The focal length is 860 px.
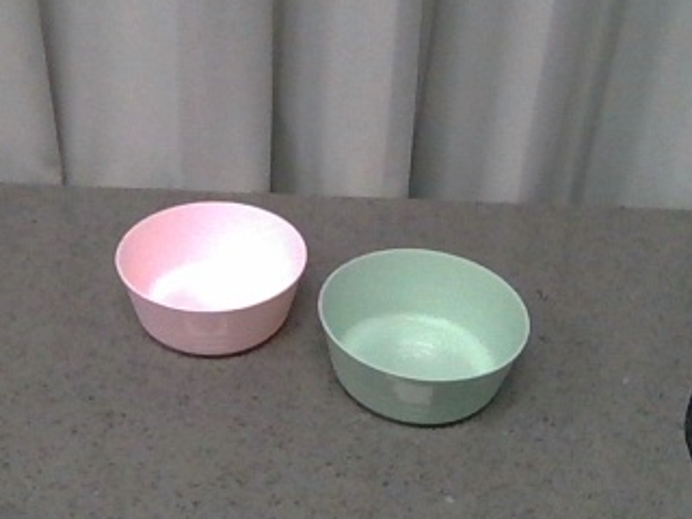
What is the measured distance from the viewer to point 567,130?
2.340 feet

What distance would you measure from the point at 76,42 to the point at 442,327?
341 mm

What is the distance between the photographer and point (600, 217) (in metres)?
0.694

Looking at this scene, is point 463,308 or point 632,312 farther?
point 632,312

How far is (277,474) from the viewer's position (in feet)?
1.487

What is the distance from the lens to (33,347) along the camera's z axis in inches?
20.44

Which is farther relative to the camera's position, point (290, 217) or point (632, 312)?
point (290, 217)

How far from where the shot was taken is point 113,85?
641 millimetres

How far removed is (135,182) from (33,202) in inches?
3.29

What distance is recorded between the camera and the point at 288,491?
1.459ft

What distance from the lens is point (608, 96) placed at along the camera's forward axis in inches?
27.91

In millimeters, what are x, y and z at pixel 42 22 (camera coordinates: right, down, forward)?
(-228, -178, 616)

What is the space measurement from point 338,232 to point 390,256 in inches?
4.38

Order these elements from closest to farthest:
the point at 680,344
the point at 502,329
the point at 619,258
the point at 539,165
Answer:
the point at 502,329, the point at 680,344, the point at 619,258, the point at 539,165

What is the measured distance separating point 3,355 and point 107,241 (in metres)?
0.134

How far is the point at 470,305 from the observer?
54.2 centimetres

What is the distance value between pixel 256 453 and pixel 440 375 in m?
0.123

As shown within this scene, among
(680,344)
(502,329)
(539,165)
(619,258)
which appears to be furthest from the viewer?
(539,165)

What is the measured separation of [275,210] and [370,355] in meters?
0.186

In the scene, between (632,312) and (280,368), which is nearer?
(280,368)

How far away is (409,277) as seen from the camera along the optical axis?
0.552 meters

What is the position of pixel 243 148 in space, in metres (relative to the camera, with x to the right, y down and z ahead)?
(-0.081, -0.087, 0.669)

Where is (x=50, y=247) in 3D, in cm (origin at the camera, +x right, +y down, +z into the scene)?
(-21.4, -0.8, 60.7)
